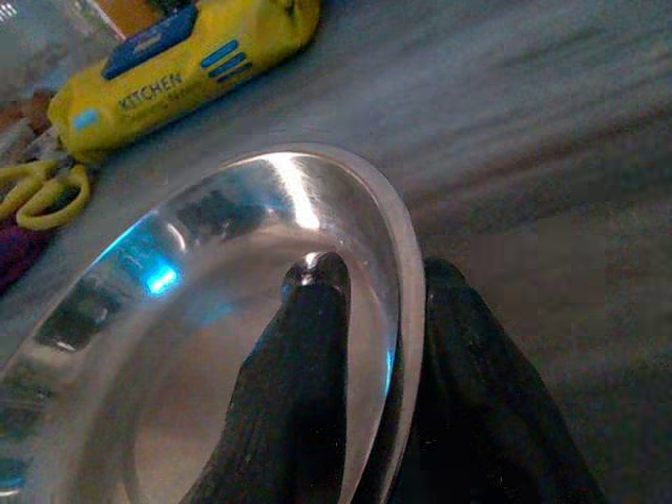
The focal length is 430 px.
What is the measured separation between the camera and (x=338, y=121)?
20.3 centimetres

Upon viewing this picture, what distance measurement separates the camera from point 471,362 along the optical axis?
65 millimetres

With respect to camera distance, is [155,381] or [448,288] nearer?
[448,288]

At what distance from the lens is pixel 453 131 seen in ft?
0.516

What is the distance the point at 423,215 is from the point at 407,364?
7.2cm

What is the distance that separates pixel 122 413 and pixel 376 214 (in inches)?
5.08

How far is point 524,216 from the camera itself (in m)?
0.119

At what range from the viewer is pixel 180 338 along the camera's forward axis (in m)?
0.177

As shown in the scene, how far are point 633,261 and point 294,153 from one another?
0.350 feet

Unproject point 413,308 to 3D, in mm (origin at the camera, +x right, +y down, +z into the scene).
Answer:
(15, 12, 80)

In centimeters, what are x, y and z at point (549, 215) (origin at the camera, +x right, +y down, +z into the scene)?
(5.9, -0.8, 11.6)

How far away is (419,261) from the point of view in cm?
9.3

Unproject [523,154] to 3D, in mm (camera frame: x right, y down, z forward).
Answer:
(60, -29, 132)

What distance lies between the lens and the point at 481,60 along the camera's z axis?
180 millimetres

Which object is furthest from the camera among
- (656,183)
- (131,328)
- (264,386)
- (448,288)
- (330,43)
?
(330,43)

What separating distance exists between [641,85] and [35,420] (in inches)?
9.52

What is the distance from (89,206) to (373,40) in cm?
24.4

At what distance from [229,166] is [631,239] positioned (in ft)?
0.452

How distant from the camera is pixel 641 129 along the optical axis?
4.61 inches

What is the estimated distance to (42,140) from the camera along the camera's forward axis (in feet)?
1.289

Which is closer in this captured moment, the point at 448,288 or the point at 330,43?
the point at 448,288

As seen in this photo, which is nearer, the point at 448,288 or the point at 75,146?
the point at 448,288

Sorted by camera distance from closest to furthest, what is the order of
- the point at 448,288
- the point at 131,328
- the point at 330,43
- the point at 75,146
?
the point at 448,288 < the point at 131,328 < the point at 330,43 < the point at 75,146
